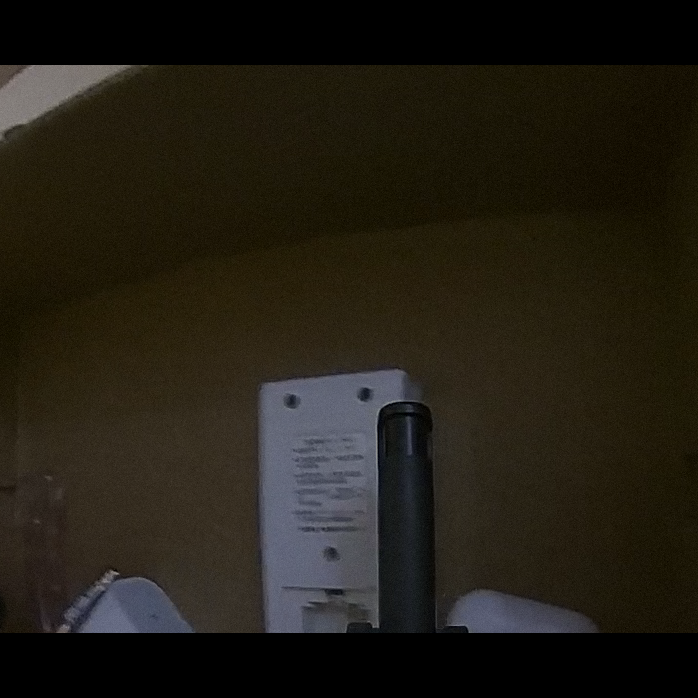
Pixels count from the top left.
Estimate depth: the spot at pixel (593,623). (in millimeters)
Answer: About 144mm.
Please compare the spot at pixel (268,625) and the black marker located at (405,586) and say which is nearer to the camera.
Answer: The black marker located at (405,586).
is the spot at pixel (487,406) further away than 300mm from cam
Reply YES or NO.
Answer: NO.
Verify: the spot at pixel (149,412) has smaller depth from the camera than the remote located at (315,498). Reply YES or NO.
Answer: NO.
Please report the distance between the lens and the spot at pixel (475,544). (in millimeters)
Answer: About 164mm.
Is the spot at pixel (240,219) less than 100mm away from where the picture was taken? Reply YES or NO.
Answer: NO.
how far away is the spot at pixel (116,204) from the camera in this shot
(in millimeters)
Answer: About 172mm.
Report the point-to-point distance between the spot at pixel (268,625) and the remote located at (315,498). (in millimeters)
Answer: About 41mm.
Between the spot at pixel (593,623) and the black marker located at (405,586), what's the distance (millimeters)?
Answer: About 72mm.
